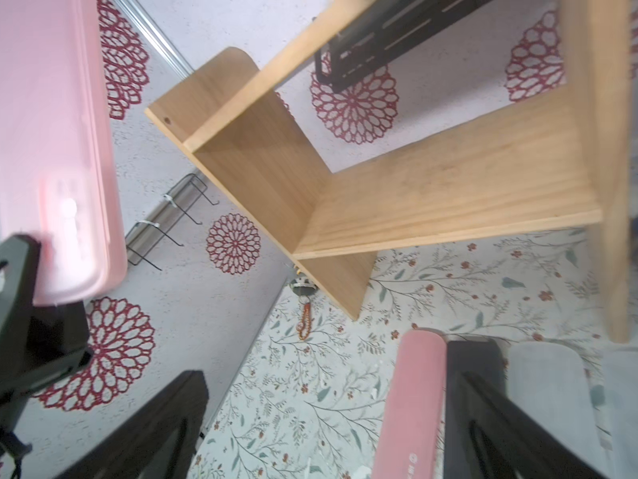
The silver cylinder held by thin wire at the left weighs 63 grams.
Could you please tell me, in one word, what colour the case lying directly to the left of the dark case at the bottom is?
Pink
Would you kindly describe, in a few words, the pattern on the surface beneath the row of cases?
Leafy sprigs and small flowers
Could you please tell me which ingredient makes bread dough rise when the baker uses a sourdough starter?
Wild yeast
Between the pink case located at [409, 394] and the black case located at [471, 360], how far is it? I need it in cm.
10.4cm
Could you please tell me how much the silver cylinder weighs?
63 grams
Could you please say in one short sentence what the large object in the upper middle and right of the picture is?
It is a light wooden shelf unit.
